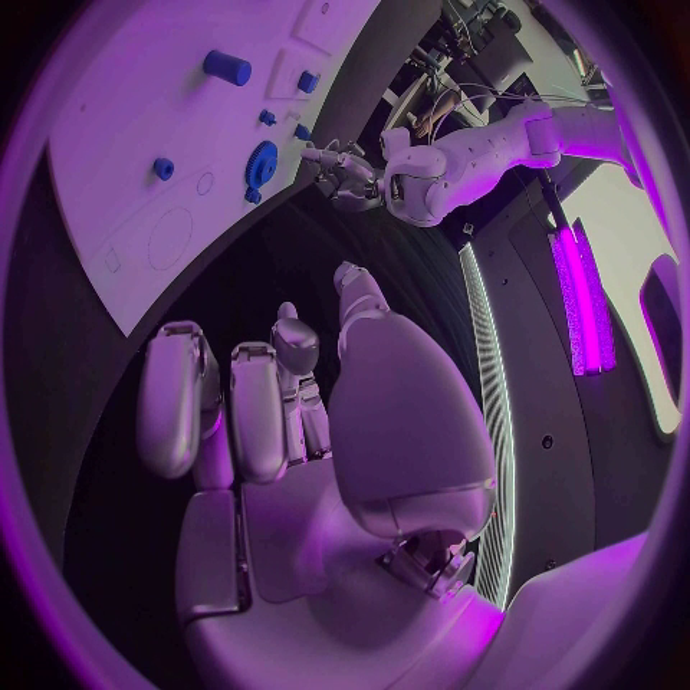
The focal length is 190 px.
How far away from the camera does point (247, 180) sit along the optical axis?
0.21 m

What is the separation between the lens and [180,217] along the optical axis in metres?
0.15

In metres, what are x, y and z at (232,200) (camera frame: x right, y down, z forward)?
(-0.150, -0.161, 0.219)

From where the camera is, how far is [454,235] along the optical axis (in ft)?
8.96

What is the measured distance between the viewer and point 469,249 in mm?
2740

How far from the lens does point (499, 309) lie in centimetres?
181.9

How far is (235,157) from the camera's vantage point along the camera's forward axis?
0.561 ft

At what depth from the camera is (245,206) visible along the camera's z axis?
258 mm

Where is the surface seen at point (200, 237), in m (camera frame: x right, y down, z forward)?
(-0.180, -0.110, 0.198)

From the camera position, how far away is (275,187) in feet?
1.04

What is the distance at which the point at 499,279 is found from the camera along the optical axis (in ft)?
6.37

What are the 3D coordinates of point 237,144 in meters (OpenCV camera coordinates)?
(-0.118, -0.186, 0.161)
